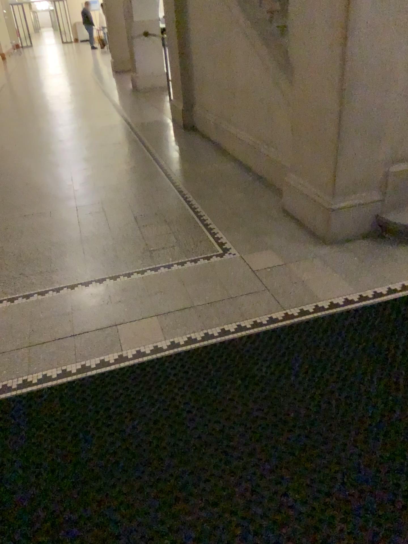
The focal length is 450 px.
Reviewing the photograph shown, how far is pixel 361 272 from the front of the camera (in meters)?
2.38

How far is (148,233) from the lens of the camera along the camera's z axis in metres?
3.02

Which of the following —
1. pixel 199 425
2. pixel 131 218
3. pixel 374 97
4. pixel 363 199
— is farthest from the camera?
pixel 131 218

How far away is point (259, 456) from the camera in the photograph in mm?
1481

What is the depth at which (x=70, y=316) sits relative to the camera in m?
2.25

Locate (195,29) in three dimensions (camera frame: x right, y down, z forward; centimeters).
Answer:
(-8, -250, 476)

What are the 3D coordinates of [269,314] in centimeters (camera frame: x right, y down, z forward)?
(32, 23, 214)

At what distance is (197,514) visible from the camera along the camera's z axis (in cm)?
133

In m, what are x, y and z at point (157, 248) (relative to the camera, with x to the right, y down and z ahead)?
(-0.29, -0.11, 2.83)

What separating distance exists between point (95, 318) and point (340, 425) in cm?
124

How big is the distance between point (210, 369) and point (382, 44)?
1.82 m

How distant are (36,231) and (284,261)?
70.0 inches

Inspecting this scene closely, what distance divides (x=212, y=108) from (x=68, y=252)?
261 centimetres

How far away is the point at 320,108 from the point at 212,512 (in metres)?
2.08

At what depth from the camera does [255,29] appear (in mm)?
3352

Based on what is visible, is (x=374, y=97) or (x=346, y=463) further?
(x=374, y=97)

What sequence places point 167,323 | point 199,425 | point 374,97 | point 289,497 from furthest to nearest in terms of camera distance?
1. point 374,97
2. point 167,323
3. point 199,425
4. point 289,497

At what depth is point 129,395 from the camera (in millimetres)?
1768

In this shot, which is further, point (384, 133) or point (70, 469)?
point (384, 133)

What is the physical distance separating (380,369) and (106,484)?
110 centimetres

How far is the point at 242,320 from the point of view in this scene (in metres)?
2.12

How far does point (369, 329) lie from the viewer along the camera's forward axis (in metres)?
1.99

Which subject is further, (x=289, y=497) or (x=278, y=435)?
(x=278, y=435)
